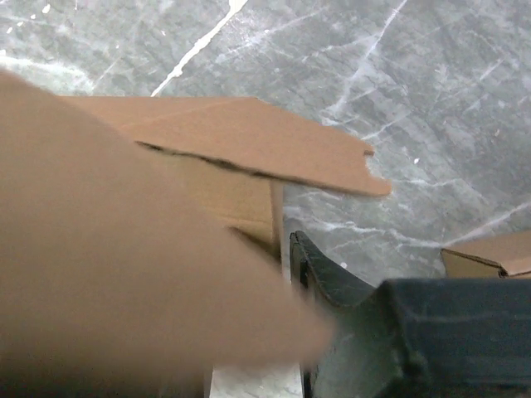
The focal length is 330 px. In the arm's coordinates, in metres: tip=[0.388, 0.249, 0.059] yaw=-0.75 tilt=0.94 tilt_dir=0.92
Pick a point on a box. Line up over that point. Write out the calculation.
Box: at (502, 256)
Where the gripper would land: (277, 228)
Error right in the picture ≈ 0.102 m
Error up in the picture ≈ -0.009 m
Picture right, in the arm's axes = (cos(yaw), sin(yaw)) = (cos(-0.75), sin(-0.75)) = (0.732, -0.682)
Picture up, in the arm's axes = (-sin(yaw), cos(yaw)) = (0.682, 0.732)
Move = error right × picture right + error up × picture up = 0.102 × (0.732, -0.682) + (-0.009) × (0.682, 0.732) = (0.069, -0.076) m
New position = tip + move = (0.388, 0.249) + (0.069, -0.076) = (0.457, 0.173) m
Length of the move = √(0.069² + (-0.076)²) = 0.103 m
Lined up before the move (within 0.02 m)? 0.103 ≥ 0.02, so no
